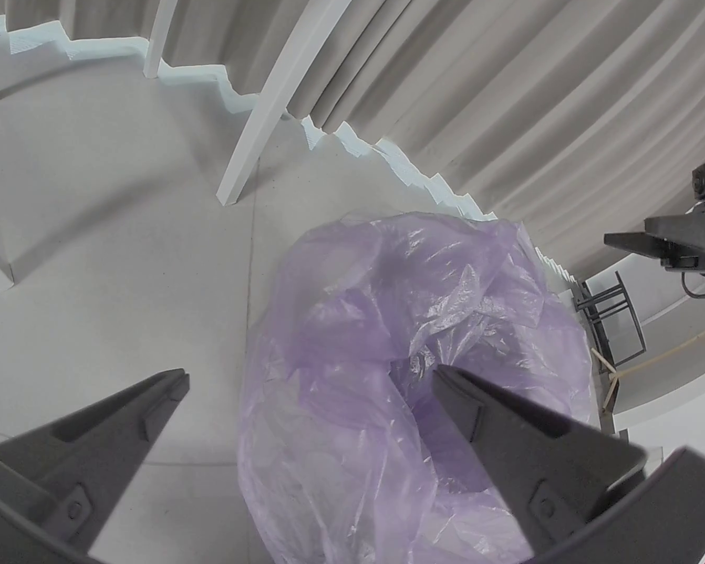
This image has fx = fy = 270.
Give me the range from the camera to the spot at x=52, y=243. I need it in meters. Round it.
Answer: Around 0.20 meters.
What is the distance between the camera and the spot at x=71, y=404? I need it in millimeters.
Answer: Around 179 millimeters.
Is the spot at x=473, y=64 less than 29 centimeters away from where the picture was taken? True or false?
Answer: False.
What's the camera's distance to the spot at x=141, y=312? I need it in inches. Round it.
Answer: Around 10 inches.
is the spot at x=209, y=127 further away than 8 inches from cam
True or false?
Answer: True.
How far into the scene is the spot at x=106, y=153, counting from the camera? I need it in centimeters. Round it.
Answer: Around 28 centimeters.
